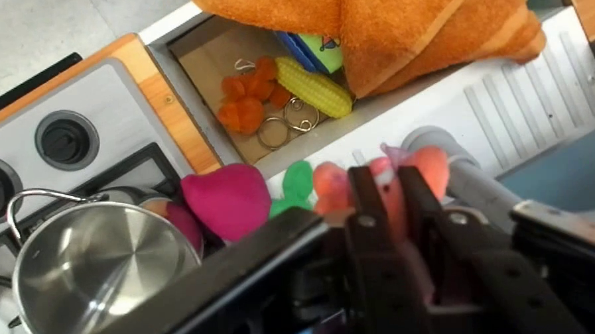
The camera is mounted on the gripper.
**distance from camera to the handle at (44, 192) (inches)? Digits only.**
14.7

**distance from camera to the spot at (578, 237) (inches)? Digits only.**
4.4

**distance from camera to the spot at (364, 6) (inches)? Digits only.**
14.1

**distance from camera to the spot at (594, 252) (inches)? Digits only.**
4.2

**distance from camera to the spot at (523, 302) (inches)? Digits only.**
3.5

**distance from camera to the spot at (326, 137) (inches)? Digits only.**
16.9

